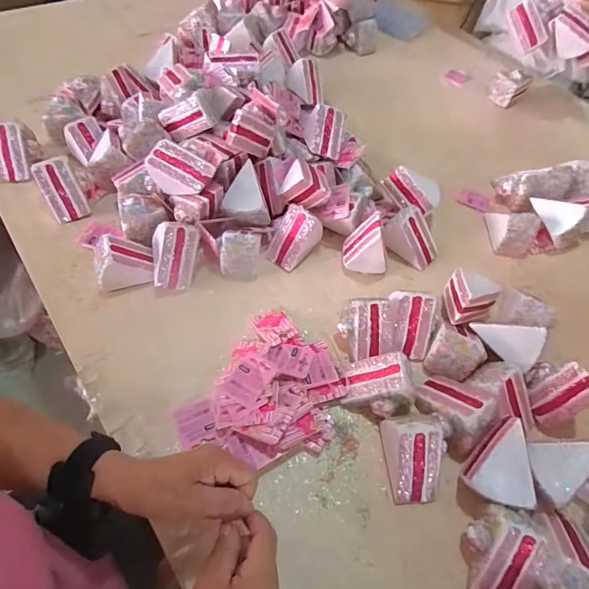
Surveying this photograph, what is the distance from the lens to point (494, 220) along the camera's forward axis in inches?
26.39

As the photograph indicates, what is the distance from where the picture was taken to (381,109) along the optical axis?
1.006m

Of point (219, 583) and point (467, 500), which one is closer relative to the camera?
point (219, 583)

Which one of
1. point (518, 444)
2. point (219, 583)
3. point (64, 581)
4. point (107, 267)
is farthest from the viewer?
point (107, 267)

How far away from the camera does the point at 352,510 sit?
44.9 cm

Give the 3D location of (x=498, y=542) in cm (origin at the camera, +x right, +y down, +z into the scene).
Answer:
(20.0, 24.2, 39.7)

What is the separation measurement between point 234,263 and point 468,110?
748 millimetres

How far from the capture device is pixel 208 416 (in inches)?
19.33

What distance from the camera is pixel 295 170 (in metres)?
0.637

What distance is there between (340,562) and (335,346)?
0.258m

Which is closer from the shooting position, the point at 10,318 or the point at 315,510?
the point at 315,510

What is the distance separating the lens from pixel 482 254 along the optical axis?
0.703 meters

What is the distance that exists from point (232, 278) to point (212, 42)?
566 millimetres

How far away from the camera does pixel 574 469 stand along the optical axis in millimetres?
433

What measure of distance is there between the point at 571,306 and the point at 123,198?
725mm

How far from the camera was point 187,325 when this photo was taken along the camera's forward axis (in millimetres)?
572

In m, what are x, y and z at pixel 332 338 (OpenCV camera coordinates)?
(0.055, 0.063, 0.583)

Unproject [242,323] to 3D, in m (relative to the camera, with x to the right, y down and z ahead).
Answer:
(-0.074, 0.041, 0.574)

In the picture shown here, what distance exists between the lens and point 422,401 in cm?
50.6

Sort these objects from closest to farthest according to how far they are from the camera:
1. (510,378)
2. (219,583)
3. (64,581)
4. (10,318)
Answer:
(219,583), (64,581), (510,378), (10,318)

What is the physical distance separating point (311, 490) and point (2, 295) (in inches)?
44.89

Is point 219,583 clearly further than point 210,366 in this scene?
No

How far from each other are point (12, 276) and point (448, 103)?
4.098ft
